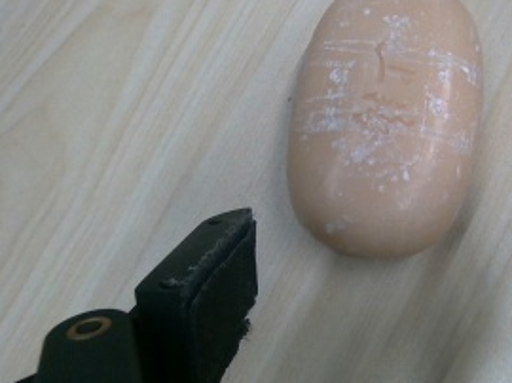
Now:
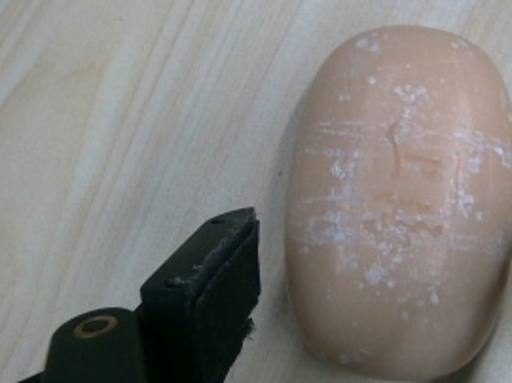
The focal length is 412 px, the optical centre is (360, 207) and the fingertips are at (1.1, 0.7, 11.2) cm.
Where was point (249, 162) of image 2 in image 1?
[264, 90]
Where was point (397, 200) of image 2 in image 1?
[380, 99]
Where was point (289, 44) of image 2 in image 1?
[305, 0]
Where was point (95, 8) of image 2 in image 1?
out of view
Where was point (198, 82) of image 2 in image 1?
[228, 25]
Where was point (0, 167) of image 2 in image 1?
[62, 84]
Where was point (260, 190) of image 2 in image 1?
[272, 112]
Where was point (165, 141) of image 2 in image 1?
[197, 70]
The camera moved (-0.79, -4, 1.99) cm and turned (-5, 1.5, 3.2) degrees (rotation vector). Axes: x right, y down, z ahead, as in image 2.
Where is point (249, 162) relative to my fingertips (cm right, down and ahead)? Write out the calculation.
In image 1: (264, 90)
Lens distortion: small
Without the rotation = (264, 90) rotated by (5, -1.5, -3.2) degrees = (242, 55)
Parallax in y = 55 - 162 = -107 px
Pixels from centre = 55 - 207 = -152 px
Depth = (focal length × move down - pixels from centre × move ahead) / parallax = (412 × (-4) - (-152) × 1.99) / (-107) = (-1648 - (-302.48)) / (-107) = -1345.52 / (-107) = 12.6 cm
Right of the camera = (x - centre x) × depth / focal length = (249 - 360) × 12.6 / 412 = -3.4 cm
Down from the camera = (y - centre y) × depth / focal length = (162 - 207) × 12.6 / 412 = -1.4 cm
Offset = (right, down, depth) - fingertips = (-3.4, -1.4, 12.6) - (1.1, 0.7, 11.2) = (-4.5, -2.1, 1.4) cm
Between the fingers? no
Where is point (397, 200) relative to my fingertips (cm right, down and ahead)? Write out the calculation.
In image 1: (380, 99)
Lens distortion: small
Without the rotation = (380, 99) rotated by (5, -1.5, -3.2) degrees = (362, 59)
Parallax in y = 59 - 200 = -141 px
Pixels from centre = 59 - 207 = -148 px
Depth = (focal length × move down - pixels from centre × move ahead) / parallax = (412 × (-4) - (-148) × 1.99) / (-141) = (-1648 - (-294.52)) / (-141) = -1353.48 / (-141) = 9.6 cm
Right of the camera = (x - centre x) × depth / focal length = (397 - 360) × 9.6 / 412 = 0.9 cm
Down from the camera = (y - centre y) × depth / focal length = (200 - 207) × 9.6 / 412 = -0.2 cm
Offset = (right, down, depth) - fingertips = (0.9, -0.2, 9.6) - (1.1, 0.7, 11.2) = (-0.2, -0.9, -1.6) cm
Between the fingers? maybe
